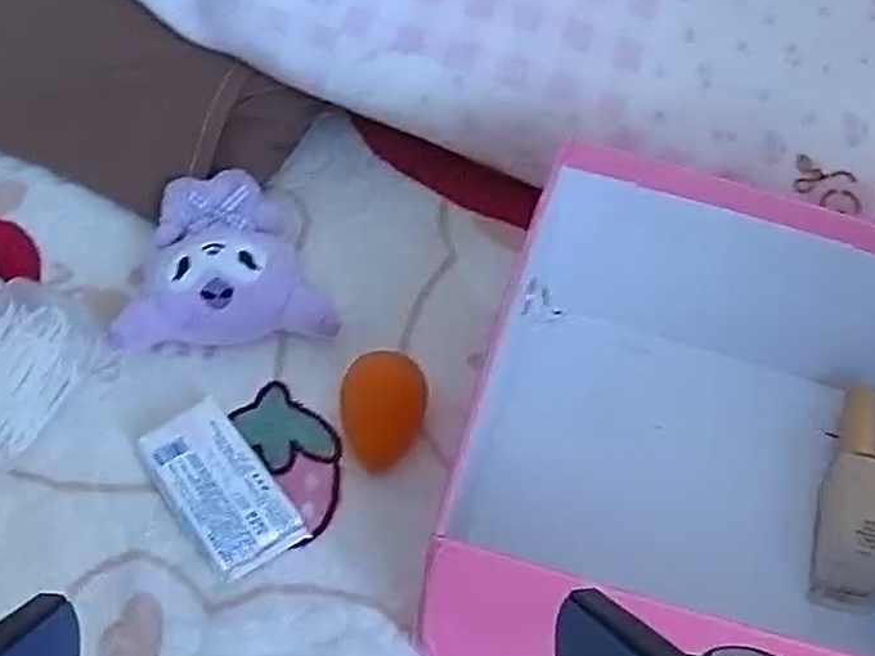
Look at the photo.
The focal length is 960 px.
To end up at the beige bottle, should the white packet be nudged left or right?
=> right
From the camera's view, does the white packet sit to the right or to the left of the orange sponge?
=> left
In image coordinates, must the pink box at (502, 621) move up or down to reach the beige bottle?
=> up
